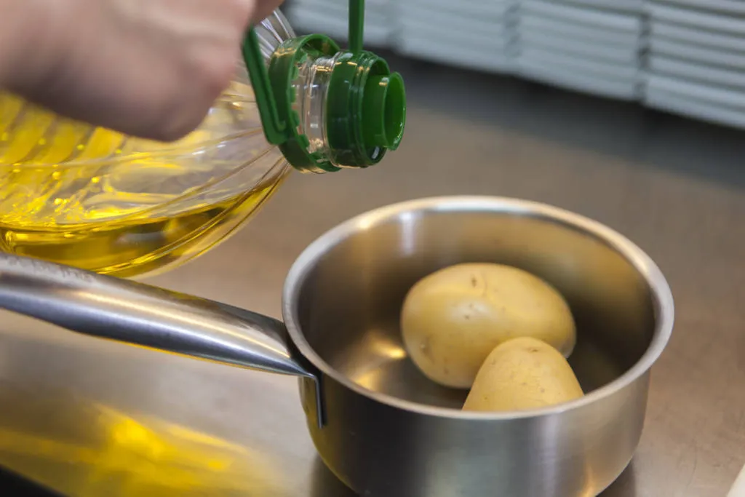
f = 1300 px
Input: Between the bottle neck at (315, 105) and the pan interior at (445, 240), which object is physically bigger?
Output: The pan interior
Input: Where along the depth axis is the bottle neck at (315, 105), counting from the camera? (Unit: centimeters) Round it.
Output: 46 cm
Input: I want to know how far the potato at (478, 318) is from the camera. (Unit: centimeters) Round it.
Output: 53 cm
